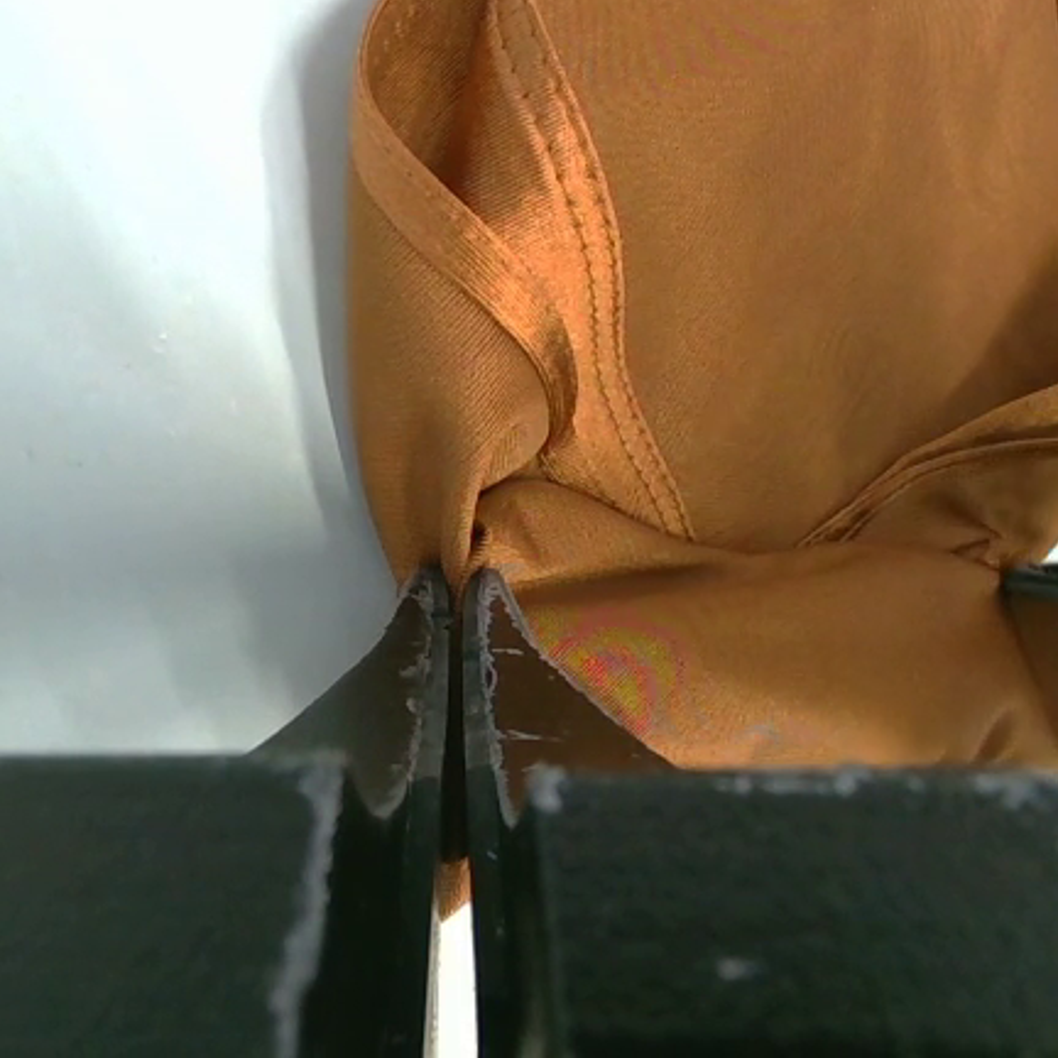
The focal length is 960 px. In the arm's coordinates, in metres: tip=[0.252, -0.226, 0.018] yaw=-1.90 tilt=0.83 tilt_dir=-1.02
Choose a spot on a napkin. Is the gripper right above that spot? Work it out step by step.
Napkin: pixel (780, 324)
Going straight down, the gripper lands at: (422, 566)
Error right in the picture ≈ 0.095 m
Error up in the picture ≈ 0.030 m
Picture right, in the arm's axes = (cos(yaw), sin(yaw)) = (cos(-1.90), sin(-1.90)) = (-0.323, -0.946)
Picture up, in the arm's axes = (-sin(yaw), cos(yaw)) = (0.946, -0.323)
Move = error right · picture right + error up · picture up = 0.095 · (-0.323, -0.946) + 0.030 · (0.946, -0.323) = (-0.002, -0.100) m
Goal = tip + move = (0.252, -0.226) + (-0.002, -0.100) = (0.250, -0.326) m
Length of the move = √((-0.002)² + (-0.100)²) = 0.100 m
Lined up (within 0.02 m)? 0.100 ≥ 0.02, so no
